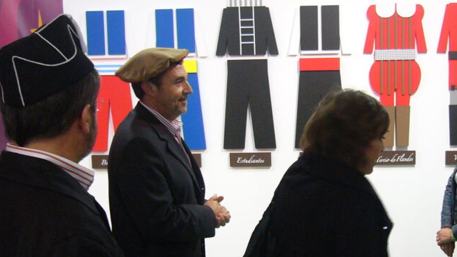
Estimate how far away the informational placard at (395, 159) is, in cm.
498.4
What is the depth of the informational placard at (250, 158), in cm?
503.4
